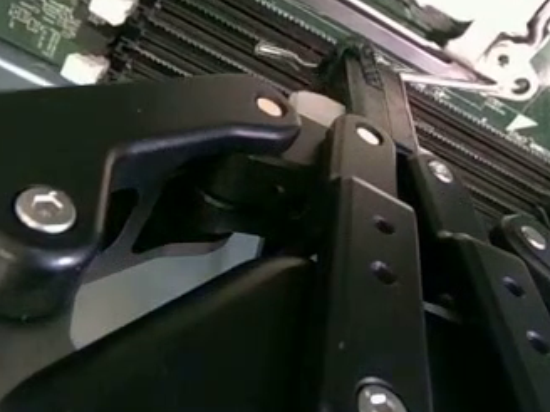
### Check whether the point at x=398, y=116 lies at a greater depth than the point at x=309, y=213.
yes

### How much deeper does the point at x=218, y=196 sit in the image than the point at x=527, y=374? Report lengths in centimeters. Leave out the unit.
3.1

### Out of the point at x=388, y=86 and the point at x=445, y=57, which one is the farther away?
point at x=445, y=57

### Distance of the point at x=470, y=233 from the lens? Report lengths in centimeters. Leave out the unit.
11.0

